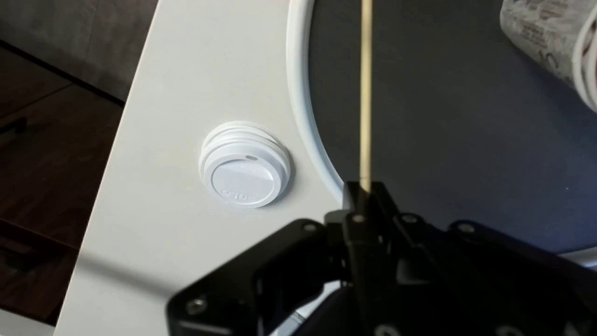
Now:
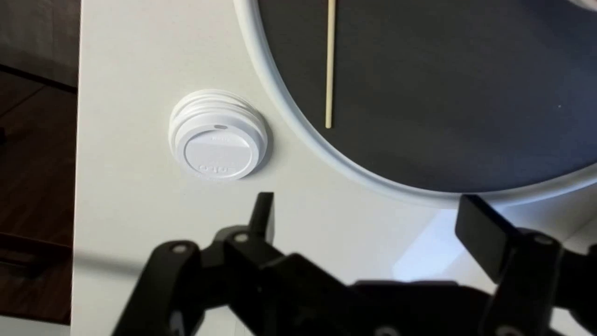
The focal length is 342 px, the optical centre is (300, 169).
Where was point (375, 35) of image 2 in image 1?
[408, 99]
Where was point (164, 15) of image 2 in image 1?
[220, 51]
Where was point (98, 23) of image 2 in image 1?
[159, 48]
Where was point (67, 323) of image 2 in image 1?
[52, 323]
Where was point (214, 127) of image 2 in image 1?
[245, 157]
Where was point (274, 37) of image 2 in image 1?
[316, 86]
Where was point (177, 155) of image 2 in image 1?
[204, 178]
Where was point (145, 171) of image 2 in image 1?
[168, 187]
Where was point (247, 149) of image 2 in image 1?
[270, 181]
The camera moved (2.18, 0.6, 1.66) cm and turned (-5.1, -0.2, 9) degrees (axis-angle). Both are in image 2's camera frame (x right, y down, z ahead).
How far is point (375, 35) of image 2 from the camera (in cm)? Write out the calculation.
Same point in image 1: (408, 99)
Lens distortion: small
Without the rotation = (408, 99) rotated by (5.1, 0.2, -9) degrees = (397, 50)
Disparity in x = 397 - 375 = 22 px
Pixels from centre = 397 - 300 = 97 px
Depth = (focal length · move right - pixels from centre · move ahead) / disparity = (342 · 2.18 - 97 · 1.66) / 22 = (745.56 - 161.02) / 22 = 584.54 / 22 = 26.6 cm
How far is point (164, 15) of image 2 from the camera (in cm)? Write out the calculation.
Same point in image 1: (220, 51)
Lens distortion: small
Without the rotation = (220, 51) rotated by (5.1, 0.2, -9) degrees = (198, 31)
Disparity in x = 198 - 164 = 34 px
Pixels from centre = 198 - 300 = -102 px
Depth = (focal length · move right - pixels from centre · move ahead) / disparity = (342 · 2.18 - (-102) · 1.66) / 34 = (745.56 - (-169.32)) / 34 = 914.88 / 34 = 26.9 cm
